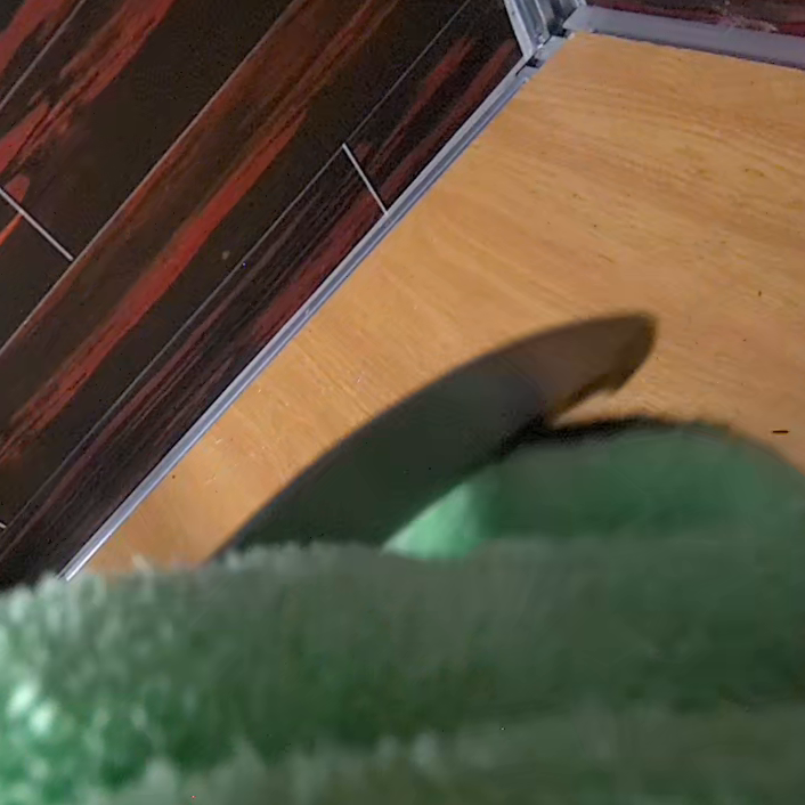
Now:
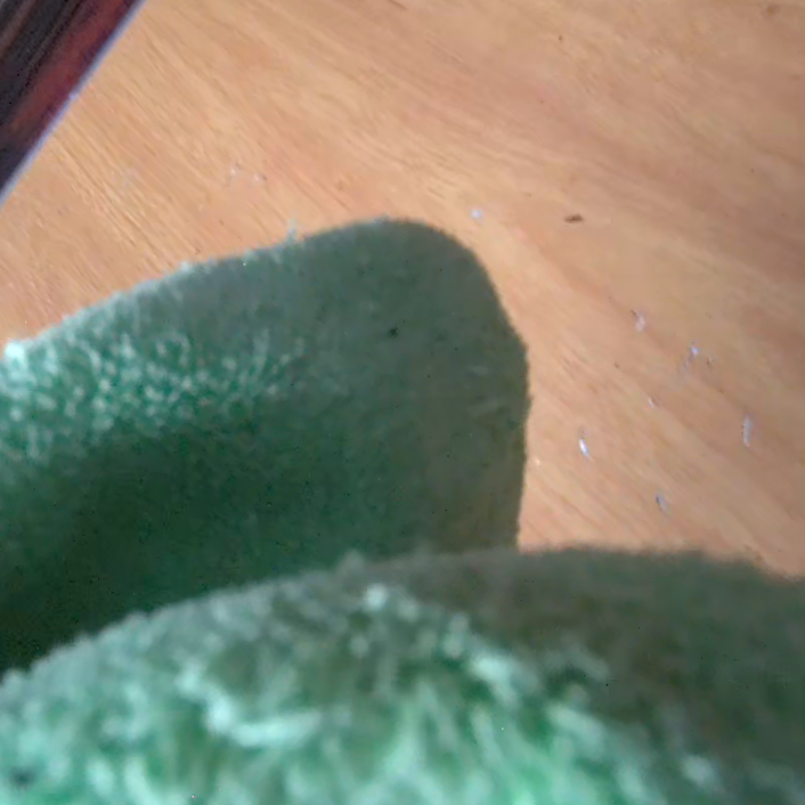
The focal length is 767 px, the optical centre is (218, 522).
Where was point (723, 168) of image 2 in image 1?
out of view
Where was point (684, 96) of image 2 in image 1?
out of view
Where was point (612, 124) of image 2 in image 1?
out of view
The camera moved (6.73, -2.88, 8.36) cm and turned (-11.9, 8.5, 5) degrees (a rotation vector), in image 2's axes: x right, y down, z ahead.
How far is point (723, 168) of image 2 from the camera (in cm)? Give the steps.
Same point in image 1: out of view, so can't triangulate
Estimated depth ≈ 28.5 cm
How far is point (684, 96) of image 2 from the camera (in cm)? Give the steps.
Same point in image 1: out of view, so can't triangulate
Estimated depth ≈ 30.0 cm
